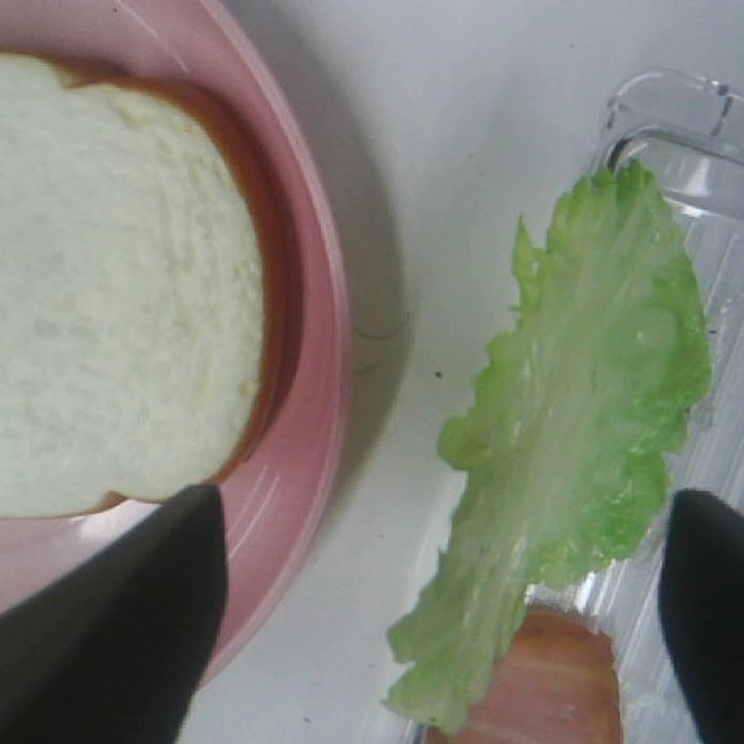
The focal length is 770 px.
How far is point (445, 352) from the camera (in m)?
0.197
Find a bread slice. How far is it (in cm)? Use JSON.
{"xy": [112, 216], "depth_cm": 16.2}
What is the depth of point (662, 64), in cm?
18.6
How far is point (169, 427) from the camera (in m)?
0.171
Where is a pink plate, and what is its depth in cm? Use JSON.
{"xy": [188, 39], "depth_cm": 16.8}
